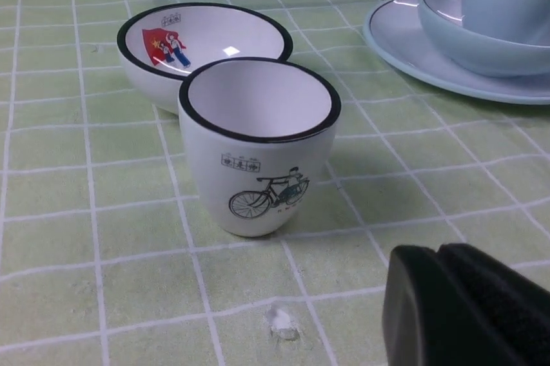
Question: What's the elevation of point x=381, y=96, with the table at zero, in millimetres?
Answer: It's 0 mm up.

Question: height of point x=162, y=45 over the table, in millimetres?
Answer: It's 27 mm up.

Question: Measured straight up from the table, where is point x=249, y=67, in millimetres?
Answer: Its height is 71 mm.

